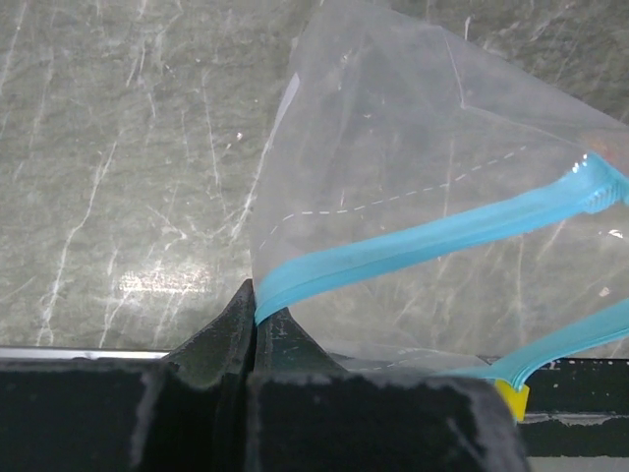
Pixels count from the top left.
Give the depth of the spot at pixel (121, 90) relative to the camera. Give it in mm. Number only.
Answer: 354
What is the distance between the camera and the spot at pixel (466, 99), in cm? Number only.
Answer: 37.3
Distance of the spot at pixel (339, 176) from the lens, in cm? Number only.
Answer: 37.8
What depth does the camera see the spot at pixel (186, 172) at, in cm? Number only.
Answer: 37.5
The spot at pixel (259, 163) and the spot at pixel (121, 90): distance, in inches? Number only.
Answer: 5.3
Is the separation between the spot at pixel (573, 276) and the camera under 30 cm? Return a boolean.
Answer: false
